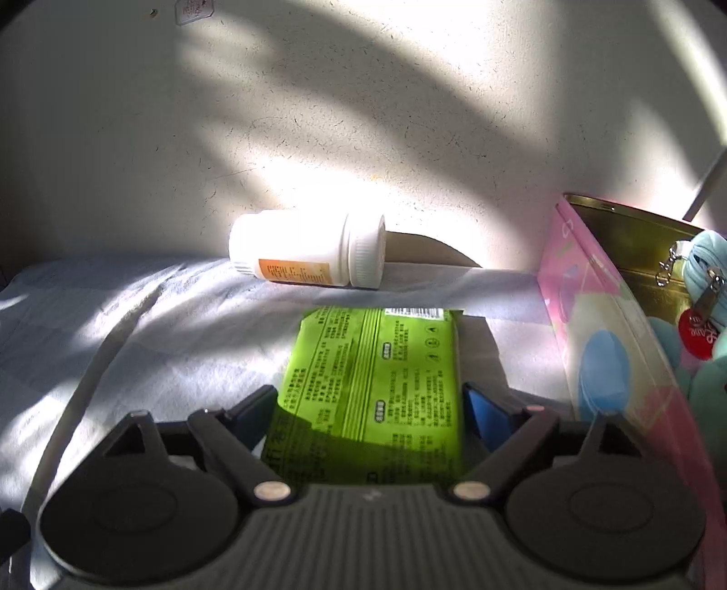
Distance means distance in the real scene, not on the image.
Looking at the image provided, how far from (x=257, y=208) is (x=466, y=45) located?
181 millimetres

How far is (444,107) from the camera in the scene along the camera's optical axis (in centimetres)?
17.4

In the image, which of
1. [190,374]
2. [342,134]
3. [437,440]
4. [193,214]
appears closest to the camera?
[437,440]

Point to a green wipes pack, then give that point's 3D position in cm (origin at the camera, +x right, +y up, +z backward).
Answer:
(373,386), at (0.1, -2.6, -12.1)

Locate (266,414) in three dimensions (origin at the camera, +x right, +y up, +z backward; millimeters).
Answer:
(-37, -35, -113)

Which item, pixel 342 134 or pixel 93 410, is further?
pixel 342 134

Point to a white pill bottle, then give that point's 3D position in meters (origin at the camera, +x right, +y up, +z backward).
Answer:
(309, 253), at (-0.037, 0.036, -0.196)

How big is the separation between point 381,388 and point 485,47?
19.4cm

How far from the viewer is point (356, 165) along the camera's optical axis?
0.21 metres

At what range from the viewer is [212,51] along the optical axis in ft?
0.50

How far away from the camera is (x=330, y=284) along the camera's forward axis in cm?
20.5

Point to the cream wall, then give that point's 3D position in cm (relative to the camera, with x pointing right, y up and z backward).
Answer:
[317,113], at (-3.4, 12.6, -18.4)

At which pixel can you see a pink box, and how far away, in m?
(604, 354), 0.112 m

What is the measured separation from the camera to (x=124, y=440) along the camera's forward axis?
0.220 feet

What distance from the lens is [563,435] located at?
0.246 ft

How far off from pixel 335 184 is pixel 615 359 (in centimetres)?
19.3

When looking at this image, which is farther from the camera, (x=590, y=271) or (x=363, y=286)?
(x=363, y=286)

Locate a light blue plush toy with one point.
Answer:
[709, 272]

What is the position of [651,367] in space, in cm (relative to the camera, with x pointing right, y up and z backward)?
(8.5, -1.6, -7.6)

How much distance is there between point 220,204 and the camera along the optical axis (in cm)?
23.2

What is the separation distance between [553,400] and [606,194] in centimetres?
16.0

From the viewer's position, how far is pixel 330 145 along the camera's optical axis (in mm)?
198
